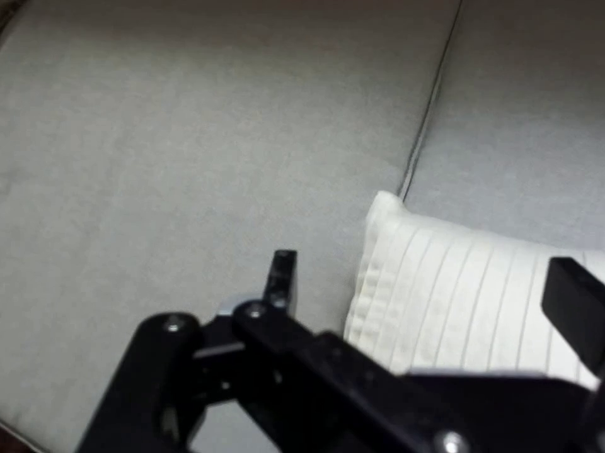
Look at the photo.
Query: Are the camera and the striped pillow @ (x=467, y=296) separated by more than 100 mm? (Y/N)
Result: Y
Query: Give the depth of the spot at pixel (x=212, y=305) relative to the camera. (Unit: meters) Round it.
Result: 0.47 m
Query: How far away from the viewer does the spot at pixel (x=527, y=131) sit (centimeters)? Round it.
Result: 39 cm
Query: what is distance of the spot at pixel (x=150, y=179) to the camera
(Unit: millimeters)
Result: 524 mm
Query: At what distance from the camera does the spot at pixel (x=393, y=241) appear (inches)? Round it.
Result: 11 in
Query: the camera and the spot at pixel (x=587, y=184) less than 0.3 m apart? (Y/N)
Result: N
